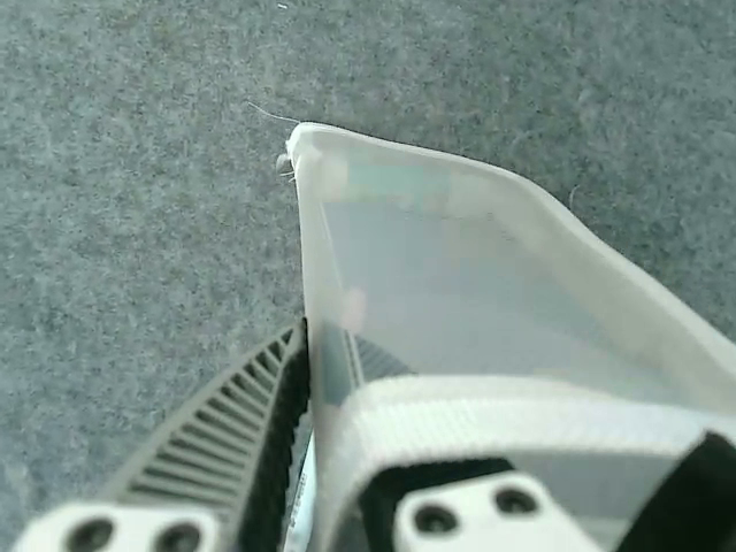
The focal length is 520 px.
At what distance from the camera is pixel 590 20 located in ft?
1.015

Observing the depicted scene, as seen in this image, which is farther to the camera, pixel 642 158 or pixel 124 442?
pixel 642 158

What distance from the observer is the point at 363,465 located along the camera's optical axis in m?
0.089

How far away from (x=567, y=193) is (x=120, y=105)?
24.5 cm

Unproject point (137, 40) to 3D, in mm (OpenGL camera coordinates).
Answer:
(-115, 119, -260)

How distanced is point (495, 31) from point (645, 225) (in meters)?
0.144

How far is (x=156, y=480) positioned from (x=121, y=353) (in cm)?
19.1

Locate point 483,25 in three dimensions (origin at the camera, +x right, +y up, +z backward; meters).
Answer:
(0.066, 0.143, -0.294)

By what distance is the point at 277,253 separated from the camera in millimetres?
269

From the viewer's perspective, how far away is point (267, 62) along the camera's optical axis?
10.69 inches

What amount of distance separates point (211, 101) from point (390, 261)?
12.3 centimetres

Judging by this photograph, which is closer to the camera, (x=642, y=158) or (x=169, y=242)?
(x=169, y=242)

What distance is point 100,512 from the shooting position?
0.075 meters

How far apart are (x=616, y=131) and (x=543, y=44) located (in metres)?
0.068

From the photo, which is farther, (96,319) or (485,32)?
(485,32)

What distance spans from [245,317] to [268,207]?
0.191 ft

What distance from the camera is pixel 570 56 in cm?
30.5

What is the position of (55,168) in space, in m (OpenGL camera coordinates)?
(-0.151, 0.054, -0.253)

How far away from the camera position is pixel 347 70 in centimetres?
27.9

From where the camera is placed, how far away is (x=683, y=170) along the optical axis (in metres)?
0.319

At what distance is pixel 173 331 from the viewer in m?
0.259
